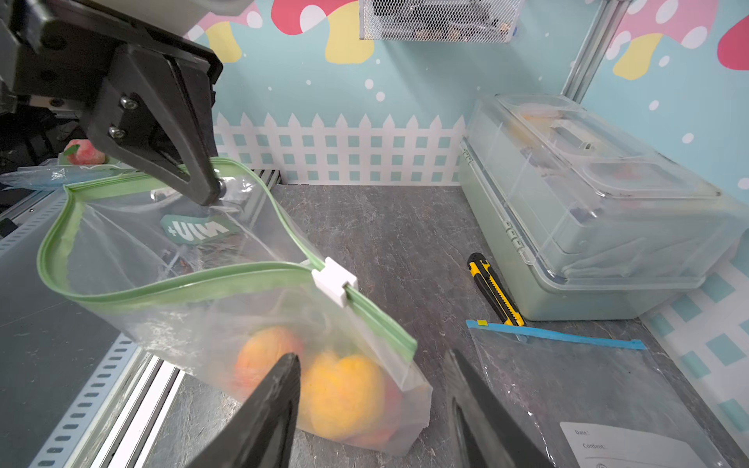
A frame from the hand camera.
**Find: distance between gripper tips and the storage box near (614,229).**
35.9 cm

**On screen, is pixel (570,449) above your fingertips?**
no

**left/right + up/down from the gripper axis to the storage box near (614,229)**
right 28.5 cm, down 5.2 cm

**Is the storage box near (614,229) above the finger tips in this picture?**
yes

